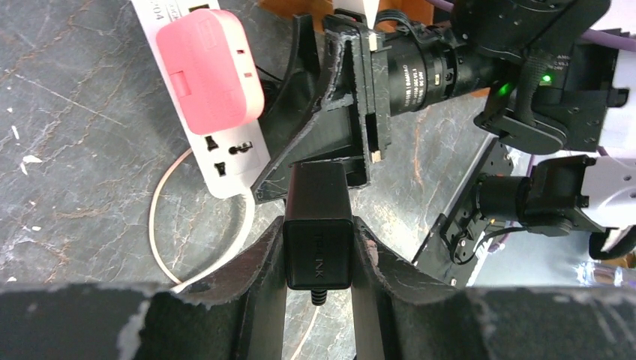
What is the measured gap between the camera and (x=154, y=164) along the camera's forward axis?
0.768ft

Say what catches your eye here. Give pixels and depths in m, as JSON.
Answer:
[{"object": "pink adapter", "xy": [210, 67], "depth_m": 0.184}, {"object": "white socket strip", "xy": [225, 159], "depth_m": 0.223}, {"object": "black plug", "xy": [317, 193], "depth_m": 0.132}]

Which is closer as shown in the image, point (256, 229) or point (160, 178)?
point (160, 178)

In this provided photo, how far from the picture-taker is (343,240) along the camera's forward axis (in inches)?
4.76

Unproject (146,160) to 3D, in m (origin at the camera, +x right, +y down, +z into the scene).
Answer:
(-0.126, -0.014, 0.231)

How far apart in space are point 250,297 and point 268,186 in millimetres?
158

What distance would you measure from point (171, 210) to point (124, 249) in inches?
1.57

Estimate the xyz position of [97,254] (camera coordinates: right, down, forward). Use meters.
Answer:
(-0.151, 0.049, 0.216)

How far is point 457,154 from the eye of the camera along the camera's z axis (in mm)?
450

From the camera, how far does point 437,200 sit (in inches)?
16.79

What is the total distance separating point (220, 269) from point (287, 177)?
135mm

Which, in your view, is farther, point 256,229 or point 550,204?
point 550,204

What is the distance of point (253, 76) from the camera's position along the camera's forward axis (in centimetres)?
18.6

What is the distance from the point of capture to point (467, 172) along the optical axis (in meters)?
0.466

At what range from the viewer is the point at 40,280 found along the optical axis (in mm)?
199

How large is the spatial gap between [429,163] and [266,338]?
1.239 feet

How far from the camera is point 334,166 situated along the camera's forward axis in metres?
0.153

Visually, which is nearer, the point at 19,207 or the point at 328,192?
the point at 328,192
